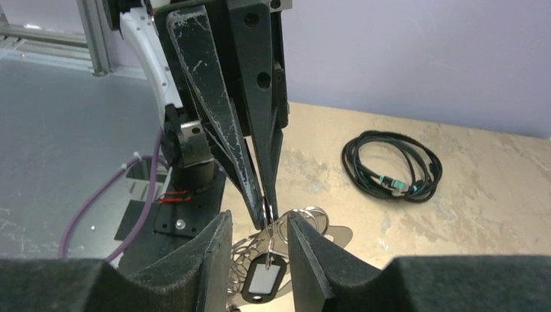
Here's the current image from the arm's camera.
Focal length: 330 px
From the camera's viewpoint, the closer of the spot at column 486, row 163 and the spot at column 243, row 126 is the spot at column 243, row 126.
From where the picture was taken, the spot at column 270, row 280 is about 20.3 cm away.
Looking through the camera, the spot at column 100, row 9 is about 60.9 cm away.
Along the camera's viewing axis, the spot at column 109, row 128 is 57.1 cm out.
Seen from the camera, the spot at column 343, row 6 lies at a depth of 60.2 cm.
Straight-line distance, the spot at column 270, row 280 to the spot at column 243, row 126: 9.5 cm.
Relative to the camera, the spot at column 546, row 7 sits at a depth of 59.6 cm.
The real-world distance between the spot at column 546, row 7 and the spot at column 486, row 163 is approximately 29.5 cm.
